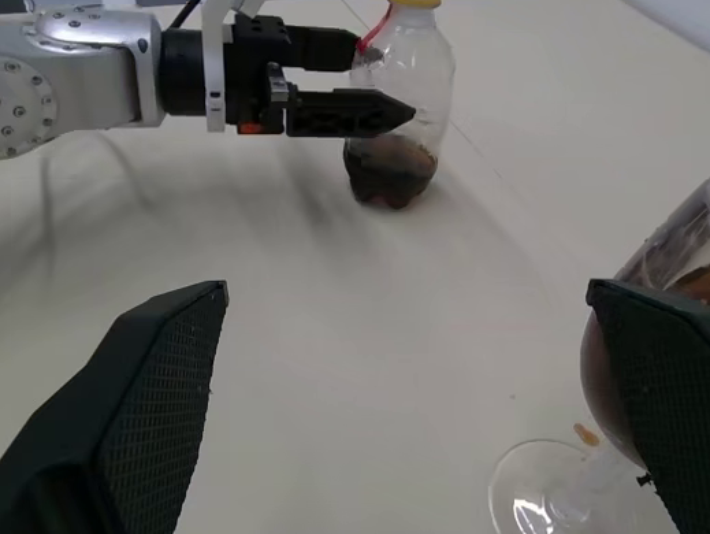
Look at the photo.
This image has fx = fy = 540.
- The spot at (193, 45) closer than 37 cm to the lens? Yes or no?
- yes
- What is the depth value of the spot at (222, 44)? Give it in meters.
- around 0.281 m
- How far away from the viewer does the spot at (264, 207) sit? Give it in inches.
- around 15.1 in
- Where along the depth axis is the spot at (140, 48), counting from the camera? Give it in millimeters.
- around 277 mm
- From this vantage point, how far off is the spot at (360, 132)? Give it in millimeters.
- around 323 mm
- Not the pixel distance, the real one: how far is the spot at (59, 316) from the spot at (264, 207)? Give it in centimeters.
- around 14.8 cm
